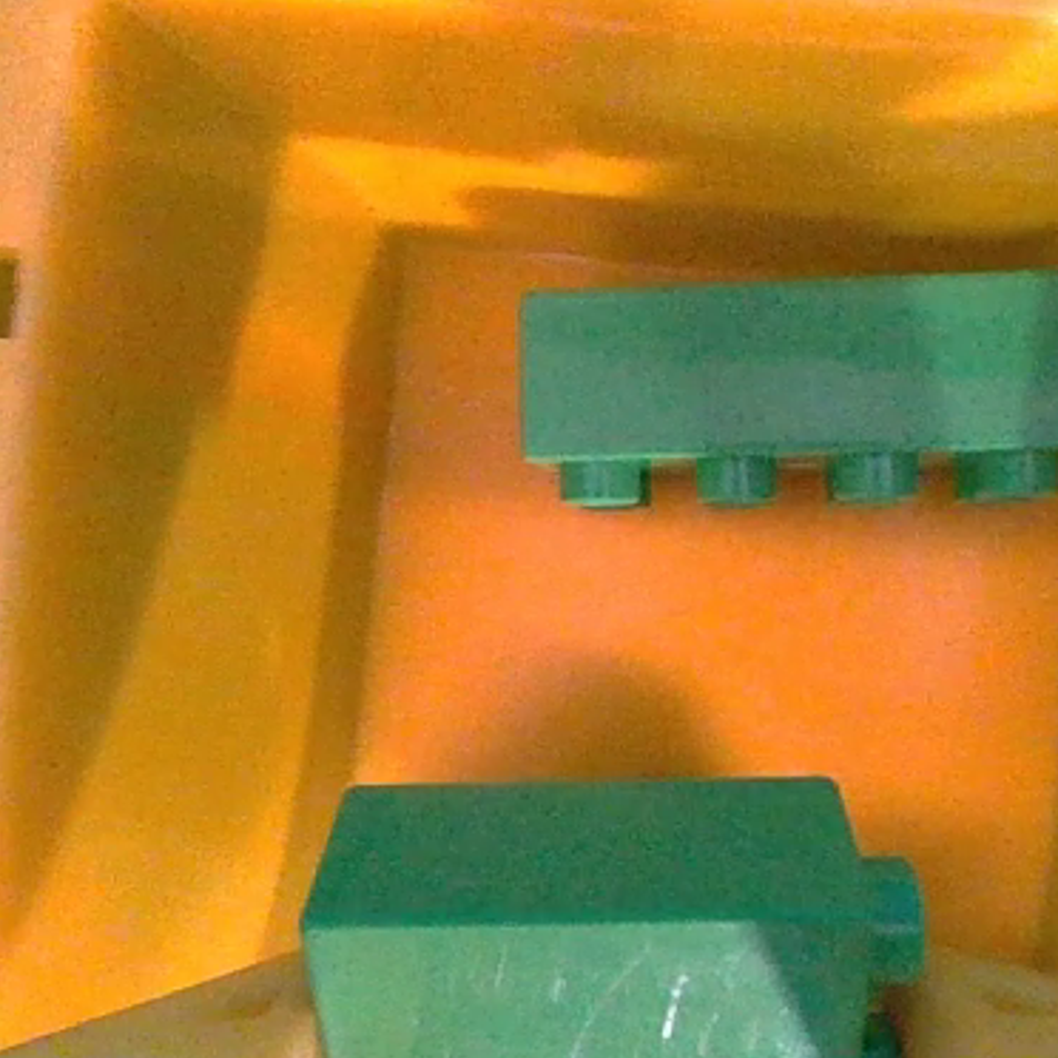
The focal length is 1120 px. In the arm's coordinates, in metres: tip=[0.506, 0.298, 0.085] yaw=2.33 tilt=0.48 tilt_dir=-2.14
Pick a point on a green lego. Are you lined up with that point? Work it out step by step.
Green lego: at (595, 1022)
Where the gripper would land: (626, 1002)
Gap right in the image ≈ 0.000 m
Gap up in the image ≈ 0.003 m
Image right, in the arm's axes = (cos(yaw), sin(yaw)) = (cos(2.33), sin(2.33)) = (-0.688, 0.725)
Image up, in the arm's axes = (-sin(yaw), cos(yaw)) = (-0.725, -0.688)
Move = gap right * image right + gap up * image up = 0.000 * (-0.688, 0.725) + 0.003 * (-0.725, -0.688) = (-0.002, -0.002) m
Goal = tip + move = (0.506, 0.298) + (-0.002, -0.002) = (0.504, 0.296) m
Length of the move = sqrt((-0.002)^2 + (-0.002)^2) = 0.003 m
Lined up (within 0.02 m)? 0.003 < 0.02, so yes
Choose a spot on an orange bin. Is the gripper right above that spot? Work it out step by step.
Orange bin: at (180, 462)
Where the gripper would land: (626, 1002)
Gap right in the image ≈ -0.042 m
Gap up in the image ≈ 0.047 m
Image right, in the arm's axes = (cos(yaw), sin(yaw)) = (cos(2.33), sin(2.33)) = (-0.688, 0.725)
Image up, in the arm's axes = (-sin(yaw), cos(yaw)) = (-0.725, -0.688)
Move = gap right * image right + gap up * image up = -0.042 * (-0.688, 0.725) + 0.047 * (-0.725, -0.688) = (-0.005, -0.063) m
Goal = tip + move = (0.506, 0.298) + (-0.005, -0.063) = (0.501, 0.235) m
Length of the move = sqrt((-0.005)^2 + (-0.063)^2) = 0.063 m
Lined up (within 0.02 m)? 0.063 >= 0.02, so no
